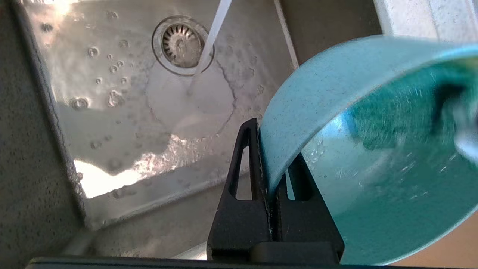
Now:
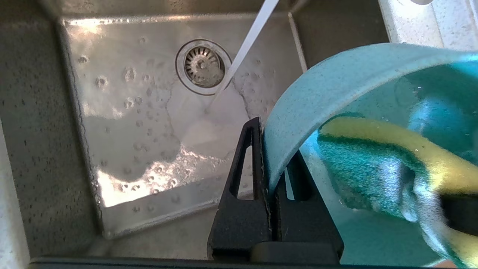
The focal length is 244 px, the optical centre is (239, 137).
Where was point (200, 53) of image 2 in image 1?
[178, 31]
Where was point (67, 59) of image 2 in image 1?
[29, 42]
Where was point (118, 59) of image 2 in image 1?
[88, 40]
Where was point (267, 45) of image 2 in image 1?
[249, 21]
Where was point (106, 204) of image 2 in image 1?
[87, 196]
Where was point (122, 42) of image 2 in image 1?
[91, 21]
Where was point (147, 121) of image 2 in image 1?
[125, 106]
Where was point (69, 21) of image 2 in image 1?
[28, 0]
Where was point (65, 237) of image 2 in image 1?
[39, 232]
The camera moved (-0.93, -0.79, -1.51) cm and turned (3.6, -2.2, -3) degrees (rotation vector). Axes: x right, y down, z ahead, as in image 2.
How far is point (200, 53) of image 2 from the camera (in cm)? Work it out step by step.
Same point in image 1: (178, 31)
Lens distortion: small
With the camera's turn undone = (178, 31) rotated by (-3.6, 2.2, 3) degrees = (194, 47)
Parallax in x = 194 - 200 = -6 px, too small to triangulate
Estimated depth ~ 50.4 cm
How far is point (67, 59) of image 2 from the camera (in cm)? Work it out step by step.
Same point in image 1: (29, 42)
Lens distortion: small
With the camera's turn undone = (29, 42) rotated by (-3.6, 2.2, 3) degrees = (54, 52)
Parallax in x = 54 - 67 = -13 px
Pixels from centre = 54 - 239 = -185 px
Depth = (focal length * move right - pixels from centre * move ahead) / parallax = (244 * (-0.93) - (-185) * (-1.51)) / (-13) = (-226.92 - 279.35) / (-13) = -506.27 / (-13) = 38.9 cm
